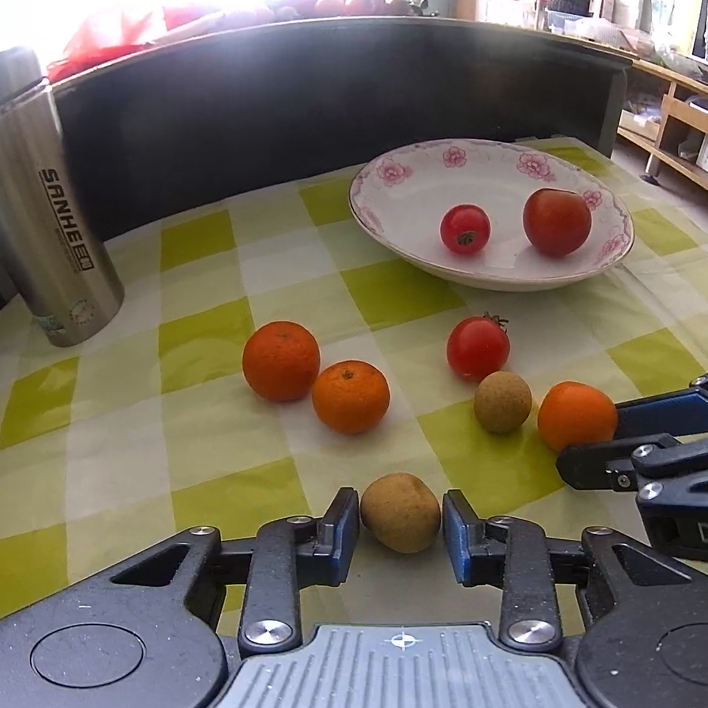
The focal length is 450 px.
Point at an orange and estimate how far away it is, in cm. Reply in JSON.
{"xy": [578, 415], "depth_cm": 16.6}
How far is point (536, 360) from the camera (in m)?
0.215
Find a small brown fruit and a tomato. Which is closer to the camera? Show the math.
Small brown fruit: pixel (400, 520), depth ≈ 13.6 cm
Tomato: pixel (477, 356), depth ≈ 19.5 cm
Compare the depths: 13.6 < 19.5
Answer: small brown fruit
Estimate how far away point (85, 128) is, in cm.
20.6
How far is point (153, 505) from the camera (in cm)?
16.1
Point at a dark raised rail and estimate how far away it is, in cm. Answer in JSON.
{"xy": [345, 83], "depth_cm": 27.4}
